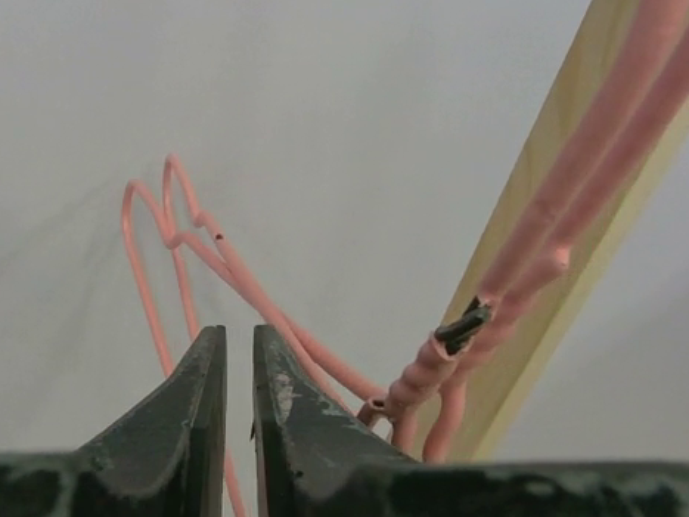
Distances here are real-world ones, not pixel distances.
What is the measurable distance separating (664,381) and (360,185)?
31.8 centimetres

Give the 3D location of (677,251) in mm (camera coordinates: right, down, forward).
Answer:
(211, -4, 446)

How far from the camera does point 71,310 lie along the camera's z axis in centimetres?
33.8

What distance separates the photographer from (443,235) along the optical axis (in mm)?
385

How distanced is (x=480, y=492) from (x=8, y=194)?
1.024 feet

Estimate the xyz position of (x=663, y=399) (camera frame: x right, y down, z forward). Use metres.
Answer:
(0.243, 0.109, 0.535)

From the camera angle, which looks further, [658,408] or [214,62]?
[658,408]

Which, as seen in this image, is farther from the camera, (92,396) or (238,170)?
(92,396)

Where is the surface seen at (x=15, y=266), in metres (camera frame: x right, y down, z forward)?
(-0.173, 0.004, 0.313)

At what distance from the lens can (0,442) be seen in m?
0.38

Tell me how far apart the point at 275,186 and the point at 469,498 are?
307 millimetres

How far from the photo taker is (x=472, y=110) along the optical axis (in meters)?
0.35

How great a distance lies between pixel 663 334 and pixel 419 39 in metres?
0.30

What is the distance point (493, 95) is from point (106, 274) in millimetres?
225

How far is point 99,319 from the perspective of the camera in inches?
13.65

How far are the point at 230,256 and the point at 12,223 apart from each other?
4.48 inches

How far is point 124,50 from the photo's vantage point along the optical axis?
0.901 feet

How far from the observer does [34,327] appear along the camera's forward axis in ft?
1.10

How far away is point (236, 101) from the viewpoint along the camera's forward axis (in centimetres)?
30.3

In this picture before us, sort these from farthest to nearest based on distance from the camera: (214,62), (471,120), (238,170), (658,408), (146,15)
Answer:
(658,408) → (471,120) → (238,170) → (214,62) → (146,15)

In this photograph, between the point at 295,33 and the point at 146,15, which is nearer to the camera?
the point at 146,15

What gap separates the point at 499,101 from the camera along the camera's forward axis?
34.8 centimetres

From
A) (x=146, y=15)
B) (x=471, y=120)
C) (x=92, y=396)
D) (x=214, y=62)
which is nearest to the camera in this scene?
(x=146, y=15)
